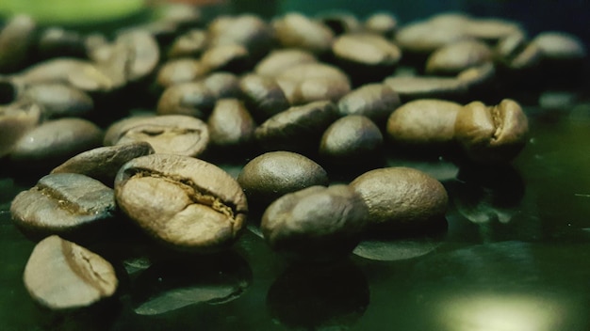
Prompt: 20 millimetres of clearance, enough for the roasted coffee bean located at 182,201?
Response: yes

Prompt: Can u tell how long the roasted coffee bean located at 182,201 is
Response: 1.1 centimetres

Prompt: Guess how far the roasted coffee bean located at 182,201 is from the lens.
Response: 7.1 centimetres

